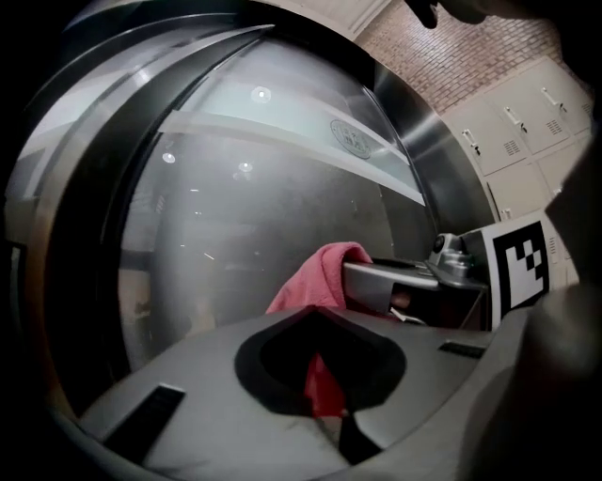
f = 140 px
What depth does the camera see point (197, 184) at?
Looks like 120 millimeters.
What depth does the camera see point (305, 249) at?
Looks like 165 millimeters.
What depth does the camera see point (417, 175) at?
Looks like 443 millimeters.
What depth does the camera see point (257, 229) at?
Looks like 144 millimeters.
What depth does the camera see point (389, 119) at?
Looks like 527 millimeters.
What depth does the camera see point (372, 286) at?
Looks like 98 millimeters.
